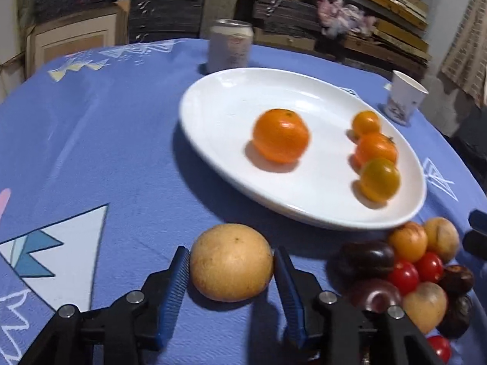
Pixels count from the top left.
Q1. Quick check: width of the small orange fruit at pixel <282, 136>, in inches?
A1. 1.8 in

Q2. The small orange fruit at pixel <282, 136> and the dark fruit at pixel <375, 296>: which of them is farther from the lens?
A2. The small orange fruit

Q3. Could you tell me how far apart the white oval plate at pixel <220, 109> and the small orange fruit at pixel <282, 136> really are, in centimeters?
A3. 9.3 cm

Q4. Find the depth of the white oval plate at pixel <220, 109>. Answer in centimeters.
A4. 23.5 cm

